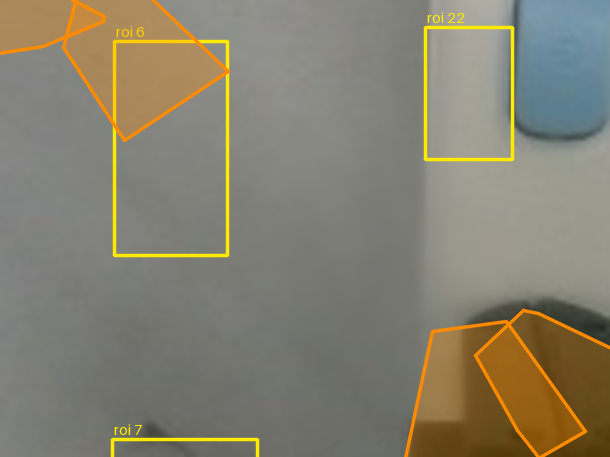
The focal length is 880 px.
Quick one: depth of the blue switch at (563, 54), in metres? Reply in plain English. Roughly 0.10 m from the viewpoint.
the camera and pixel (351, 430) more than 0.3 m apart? No.
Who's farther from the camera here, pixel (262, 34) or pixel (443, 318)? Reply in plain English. It would be pixel (262, 34).
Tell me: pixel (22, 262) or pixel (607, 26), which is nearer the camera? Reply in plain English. Pixel (607, 26).
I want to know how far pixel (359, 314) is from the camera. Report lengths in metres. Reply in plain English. That's 0.14 m.
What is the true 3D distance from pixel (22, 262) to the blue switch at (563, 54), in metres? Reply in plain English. Around 0.10 m.
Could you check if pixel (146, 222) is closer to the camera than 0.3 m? Yes.
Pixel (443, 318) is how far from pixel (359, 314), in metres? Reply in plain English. My estimate is 0.04 m.
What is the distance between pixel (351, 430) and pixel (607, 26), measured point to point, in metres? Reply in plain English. 0.08 m
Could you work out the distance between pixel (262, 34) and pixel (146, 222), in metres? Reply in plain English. ~0.04 m
